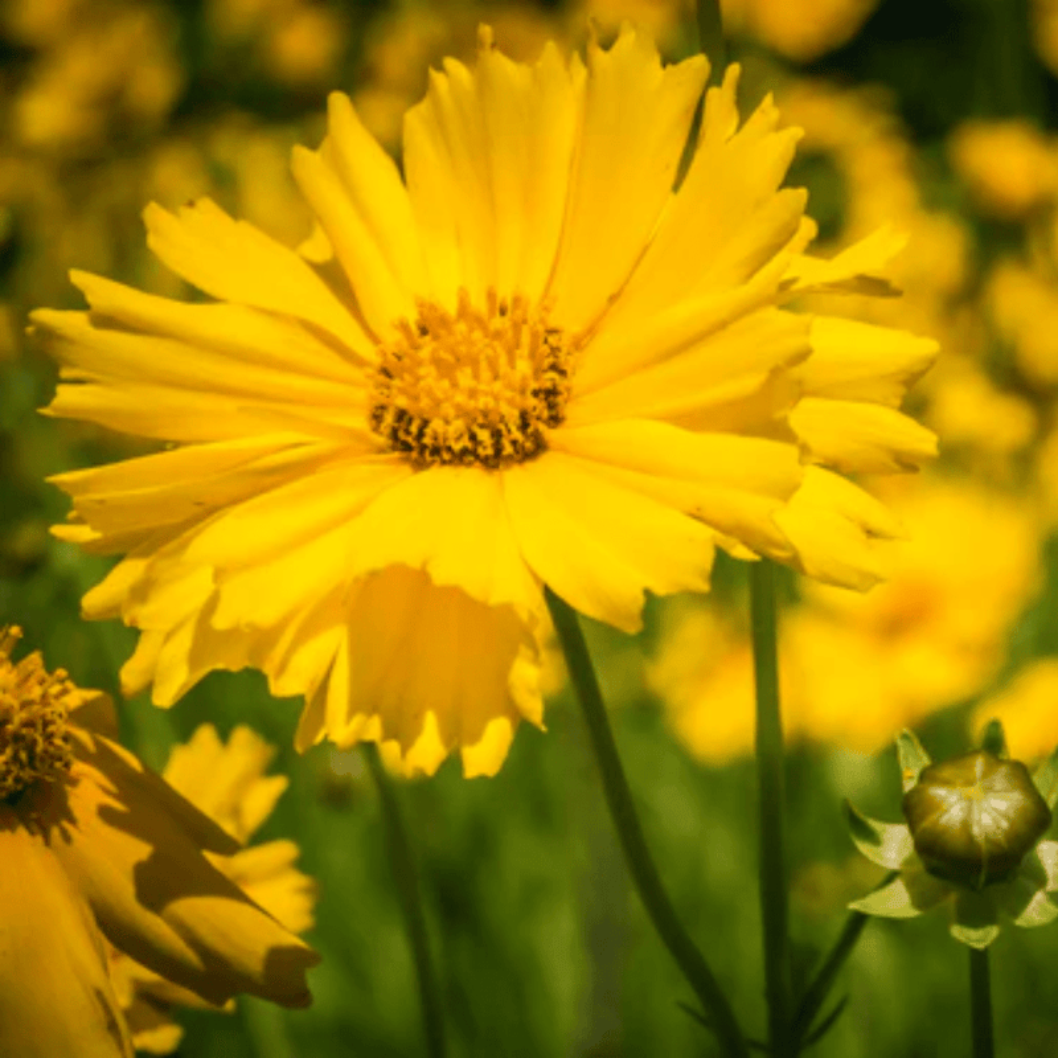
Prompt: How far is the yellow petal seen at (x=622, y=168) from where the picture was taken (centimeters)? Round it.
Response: It's 20 cm away.

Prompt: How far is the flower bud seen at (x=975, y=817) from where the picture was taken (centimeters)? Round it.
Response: It's 18 cm away.

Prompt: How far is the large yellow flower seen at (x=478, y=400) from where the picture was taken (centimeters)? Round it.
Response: It's 20 cm away.

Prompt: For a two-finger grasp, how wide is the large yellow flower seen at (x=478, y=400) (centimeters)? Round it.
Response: 6 cm

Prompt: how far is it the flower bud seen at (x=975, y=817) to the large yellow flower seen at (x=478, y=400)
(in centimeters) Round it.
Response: It's about 5 cm.

